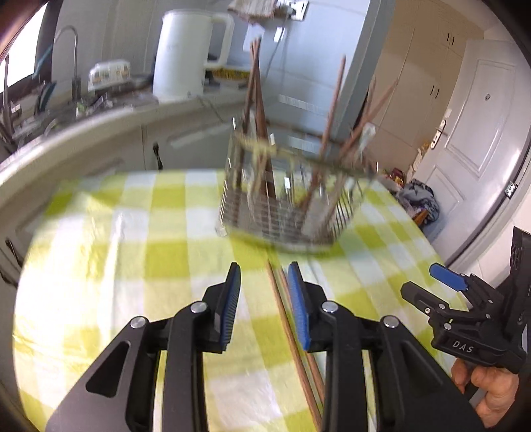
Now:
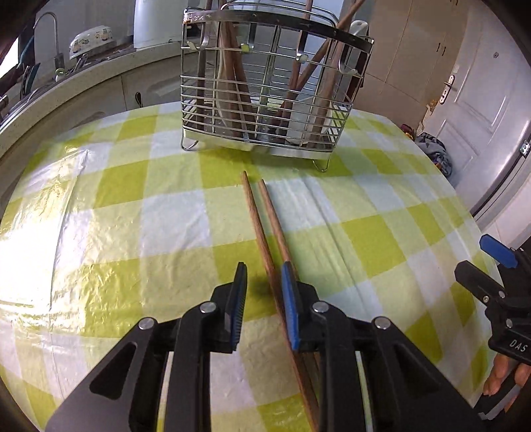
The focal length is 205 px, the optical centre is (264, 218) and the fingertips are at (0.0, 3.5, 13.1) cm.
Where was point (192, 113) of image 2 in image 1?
[229, 210]
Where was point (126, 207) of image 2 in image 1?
[177, 283]
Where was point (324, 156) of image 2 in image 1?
[326, 248]
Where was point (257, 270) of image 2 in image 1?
[281, 334]
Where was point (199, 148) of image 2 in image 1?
[230, 234]
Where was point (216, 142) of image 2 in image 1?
[247, 235]
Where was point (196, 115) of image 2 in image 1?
[232, 212]
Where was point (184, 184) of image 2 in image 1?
[222, 268]
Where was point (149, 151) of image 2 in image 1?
[186, 229]
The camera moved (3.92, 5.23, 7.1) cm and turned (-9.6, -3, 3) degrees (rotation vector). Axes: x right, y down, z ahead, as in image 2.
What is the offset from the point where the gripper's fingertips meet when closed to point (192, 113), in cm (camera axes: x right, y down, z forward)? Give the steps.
Match in image 1: (229, 210)
Lens distortion: too large to triangulate
Depth ≈ 16.7 cm
Right of the camera ≈ -6.8 cm
Down from the camera ≈ -10.0 cm
From the fingertips = (right, down, depth) - fingertips = (-6.8, -10.0, 16.7) - (0.0, 3.5, 13.1) = (-6.8, -13.5, 3.6) cm
Would the fingertips close on that exact spot? no
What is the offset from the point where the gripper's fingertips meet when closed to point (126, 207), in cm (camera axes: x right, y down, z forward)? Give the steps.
Match in image 1: (177, 283)
Lens distortion: too large to triangulate
Depth ≈ 15.1 cm
Right of the camera ≈ -12.1 cm
Down from the camera ≈ -1.0 cm
From the fingertips = (right, down, depth) - fingertips = (-12.1, -1.0, 15.1) - (0.0, 3.5, 13.1) = (-12.1, -4.5, 2.0) cm
Would the fingertips close on that exact spot? no
